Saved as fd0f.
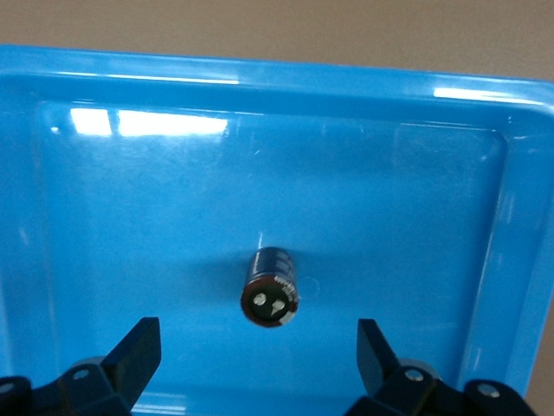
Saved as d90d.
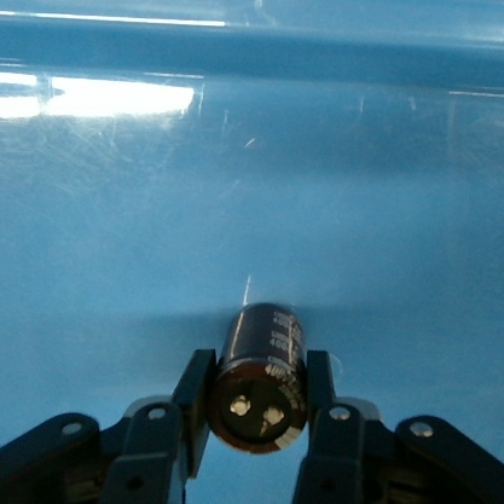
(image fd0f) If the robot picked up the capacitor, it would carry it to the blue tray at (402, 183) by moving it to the right in the frame.
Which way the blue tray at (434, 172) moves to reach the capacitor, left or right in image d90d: left.
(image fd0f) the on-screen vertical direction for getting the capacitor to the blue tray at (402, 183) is up
